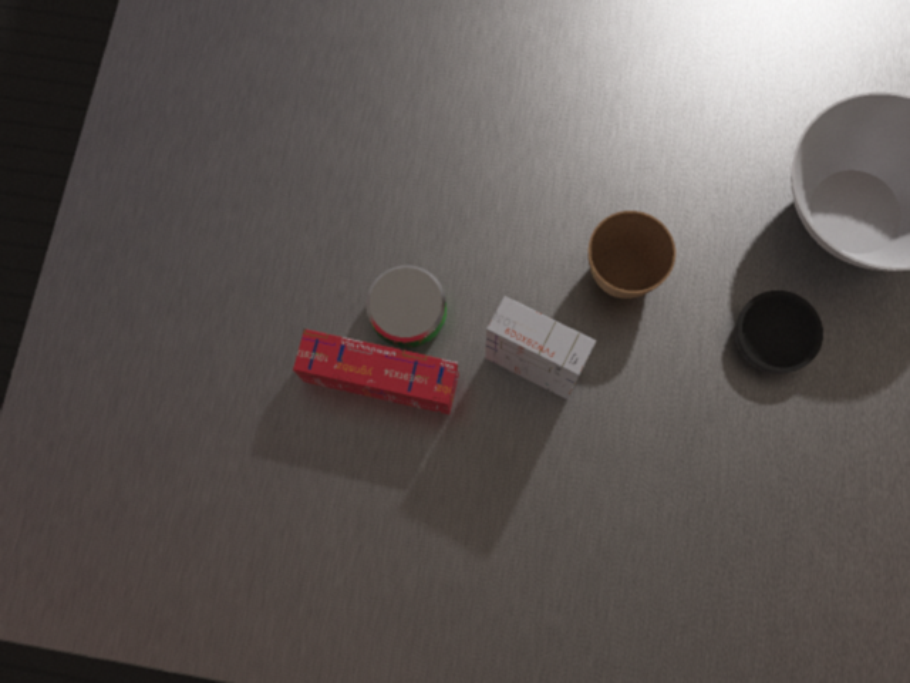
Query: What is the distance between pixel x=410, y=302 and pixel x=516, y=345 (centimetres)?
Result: 15 cm
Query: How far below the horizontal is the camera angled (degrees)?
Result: 76 degrees
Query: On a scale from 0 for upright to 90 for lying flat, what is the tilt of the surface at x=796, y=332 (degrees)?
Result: 90 degrees
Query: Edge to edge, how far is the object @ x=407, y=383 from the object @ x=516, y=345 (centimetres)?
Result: 3 cm
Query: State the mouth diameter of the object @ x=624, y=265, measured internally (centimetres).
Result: 9 cm
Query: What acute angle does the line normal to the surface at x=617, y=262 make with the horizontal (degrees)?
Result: 90 degrees
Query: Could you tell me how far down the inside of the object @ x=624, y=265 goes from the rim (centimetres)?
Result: 7 cm
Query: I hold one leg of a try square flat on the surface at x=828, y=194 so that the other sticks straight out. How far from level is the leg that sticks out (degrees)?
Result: 90 degrees
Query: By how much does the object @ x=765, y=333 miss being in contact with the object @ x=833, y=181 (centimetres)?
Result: 5 cm
